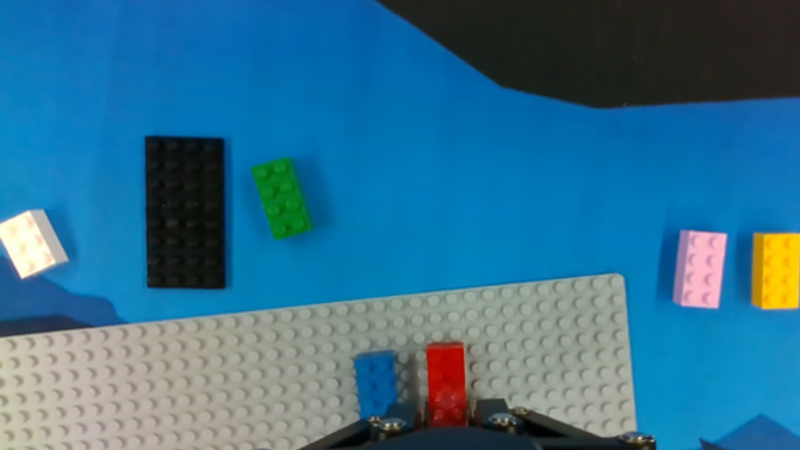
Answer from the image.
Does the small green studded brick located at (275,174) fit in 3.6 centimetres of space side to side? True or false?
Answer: True.
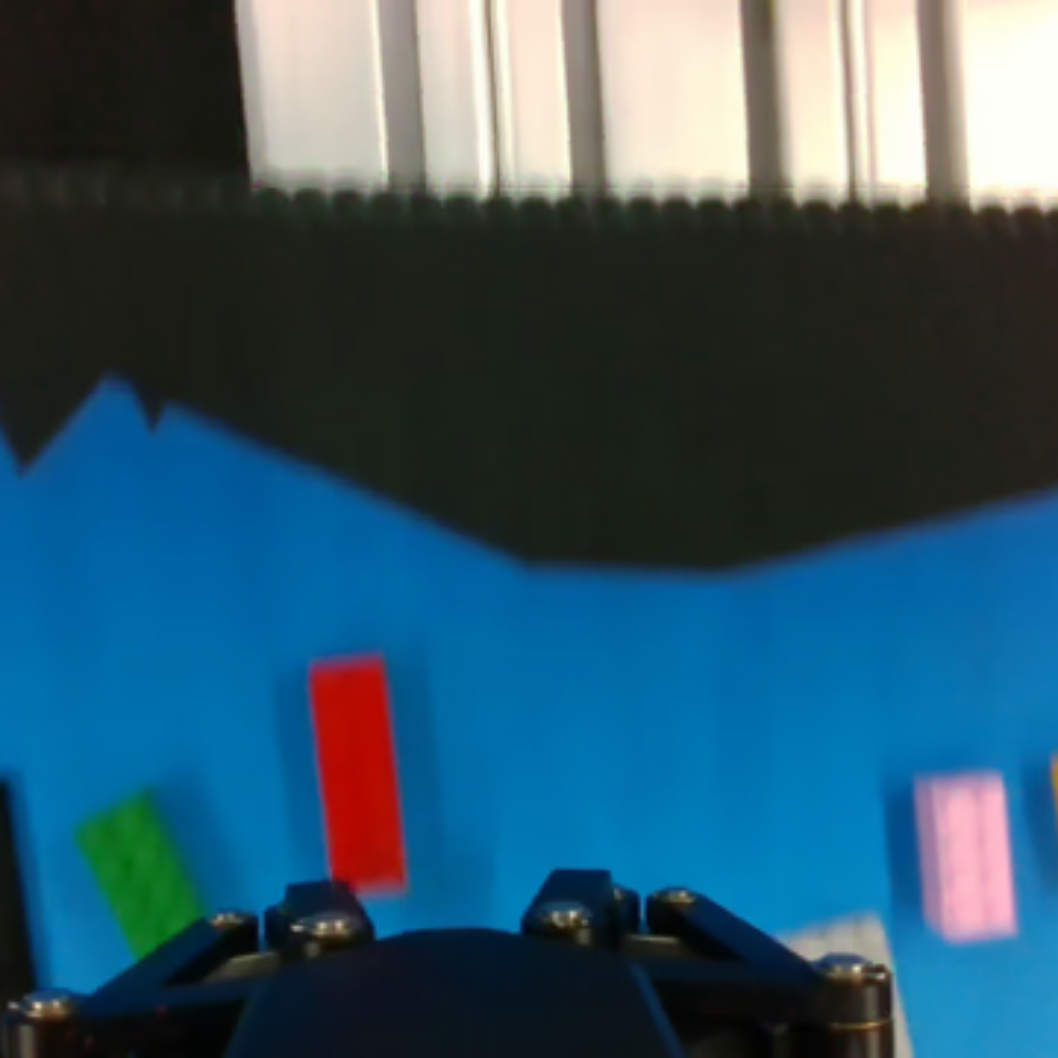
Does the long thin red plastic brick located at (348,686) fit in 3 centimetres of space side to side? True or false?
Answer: True.
